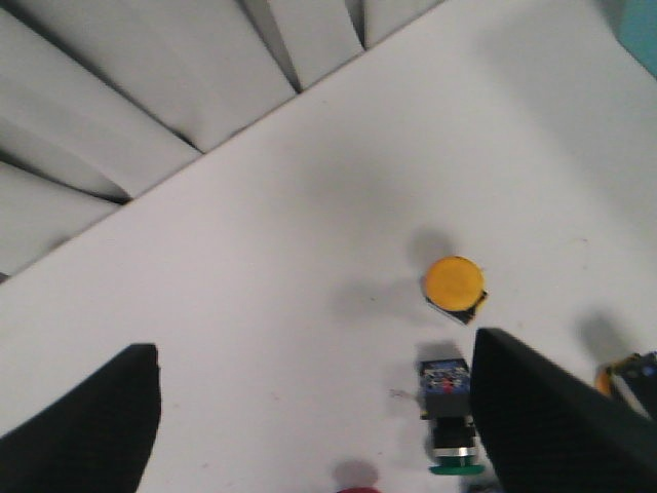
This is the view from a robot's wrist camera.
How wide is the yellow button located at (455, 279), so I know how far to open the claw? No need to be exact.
39 mm

